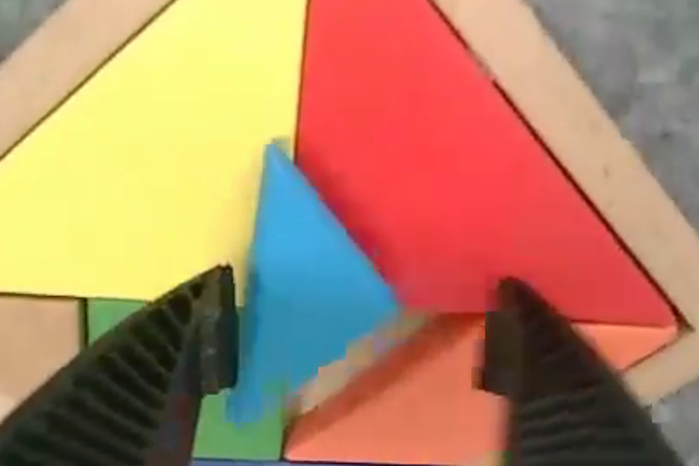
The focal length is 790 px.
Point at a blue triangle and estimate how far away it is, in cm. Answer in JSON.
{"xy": [299, 279], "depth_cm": 13.5}
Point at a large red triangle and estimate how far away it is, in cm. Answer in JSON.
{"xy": [428, 139], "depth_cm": 13.2}
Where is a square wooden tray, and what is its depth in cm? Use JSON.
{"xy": [567, 124], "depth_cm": 13.2}
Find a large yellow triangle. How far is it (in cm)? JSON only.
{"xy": [136, 155], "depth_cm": 13.4}
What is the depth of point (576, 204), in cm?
13.8
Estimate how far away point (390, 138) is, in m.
0.132
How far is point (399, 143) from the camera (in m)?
0.132
